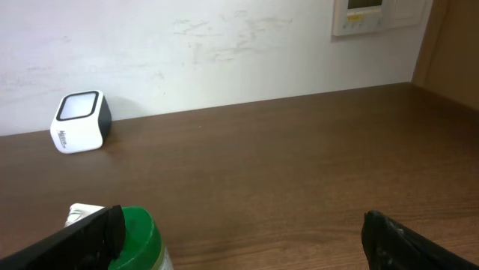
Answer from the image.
**Question:** By how much should the gripper move forward to bring its tips level with the green-lidded jar near (144, 256) in metres? A rough figure will do. Use a full sentence.
**Answer:** Measured along the approach axis, the fingertips are short of the green-lidded jar near (144, 256) by 0.06 m.

**Question:** Compute the lateral displacement of the green-lidded jar near (144, 256) from the center of the fingertips. I need it in metres. A rough figure will do. Use a full sentence.
**Answer:** The off-center distance of the green-lidded jar near (144, 256) from the gripper centerline is 0.07 m to the left.

**Question:** Quick one: in the hand's frame, is the green-lidded jar near (144, 256) up or down from the tool line, and how far in metres? A rough figure will do. Use a full sentence.
**Answer:** The TCP, moving up or down in the tool frame to center on the green-lidded jar near (144, 256), needs to go 0.09 m down.

